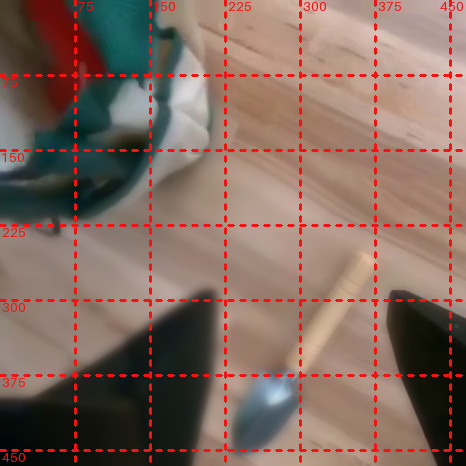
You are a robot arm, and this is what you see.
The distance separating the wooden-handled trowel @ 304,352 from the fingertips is 17.8 cm.
